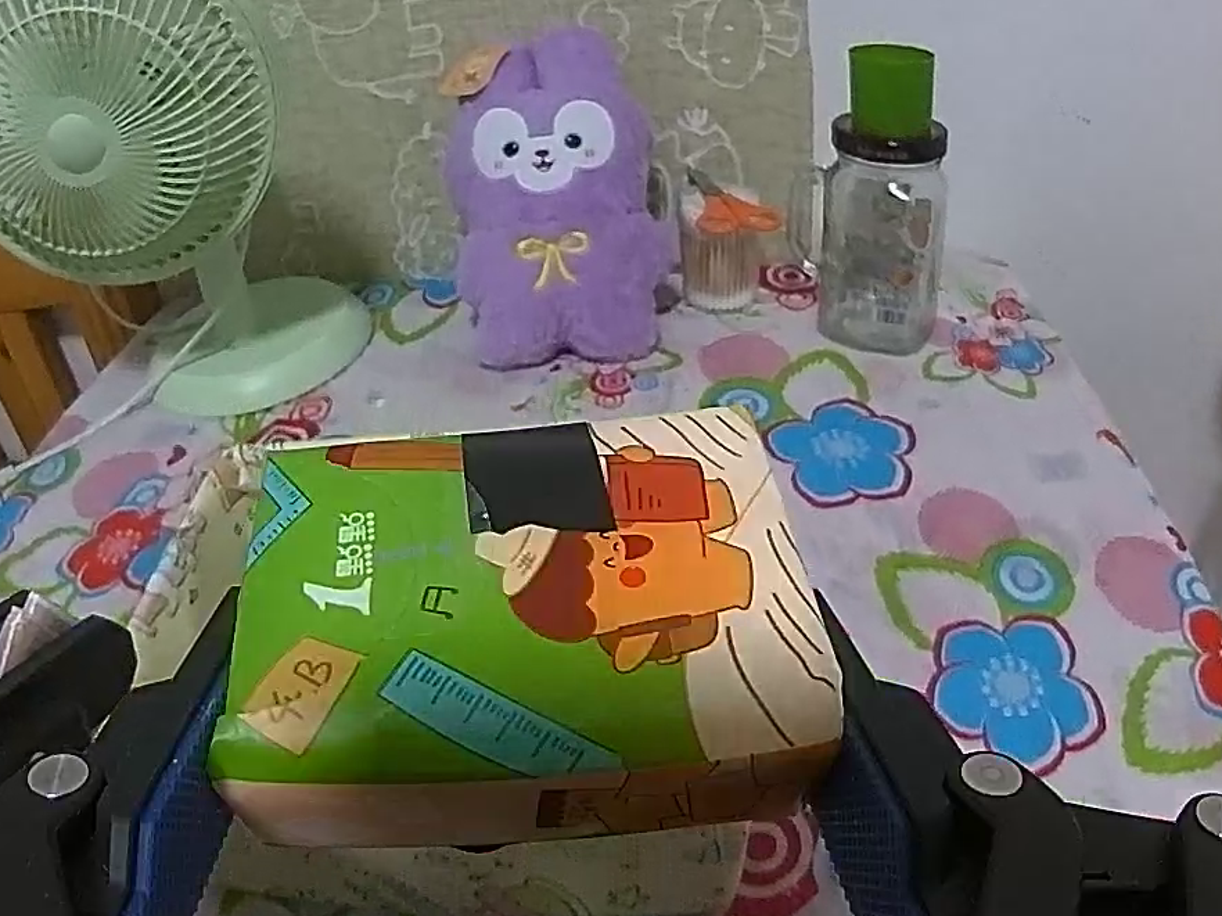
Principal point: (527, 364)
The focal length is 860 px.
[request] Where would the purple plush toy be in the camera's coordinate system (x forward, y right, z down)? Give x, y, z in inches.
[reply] (20.3, 1.0, -3.1)
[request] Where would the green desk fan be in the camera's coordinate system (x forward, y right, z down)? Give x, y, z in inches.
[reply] (15.5, -8.7, -5.9)
